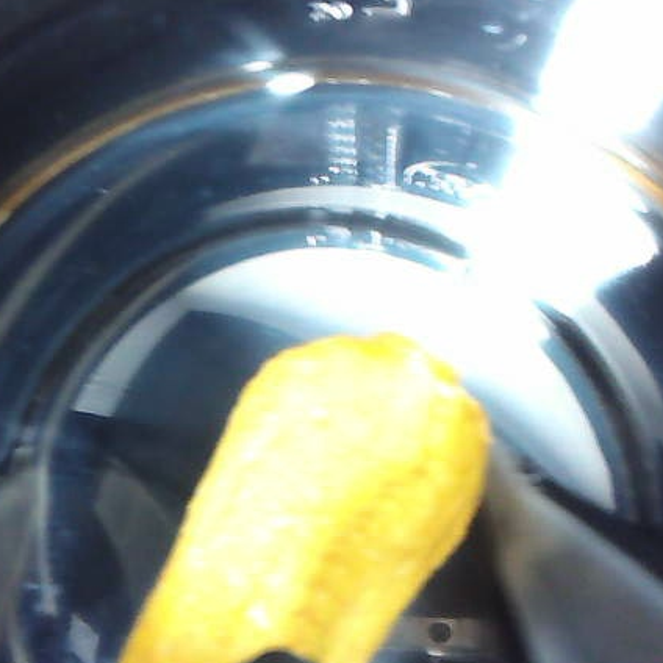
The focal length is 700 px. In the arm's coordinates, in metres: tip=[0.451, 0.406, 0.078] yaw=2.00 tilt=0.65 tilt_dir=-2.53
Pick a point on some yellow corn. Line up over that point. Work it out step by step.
Yellow corn: at (332, 479)
Going straight down, the gripper lands at: (264, 470)
Error right in the picture ≈ 0.013 m
Error up in the picture ≈ -0.004 m
Picture right, in the arm's axes = (cos(yaw), sin(yaw)) = (cos(2.00), sin(2.00)) = (-0.416, 0.909)
Picture up, in the arm's axes = (-sin(yaw), cos(yaw)) = (-0.909, -0.416)
Move = error right × picture right + error up × picture up = 0.013 × (-0.416, 0.909) + (-0.004) × (-0.909, -0.416) = (-0.002, 0.013) m
New position = tip + move = (0.451, 0.406) + (-0.002, 0.013) = (0.449, 0.419) m
Distance to move = √((-0.002)² + 0.013²) = 0.013 m
Already lined up (within 0.02 m)? 0.013 < 0.02, so yes
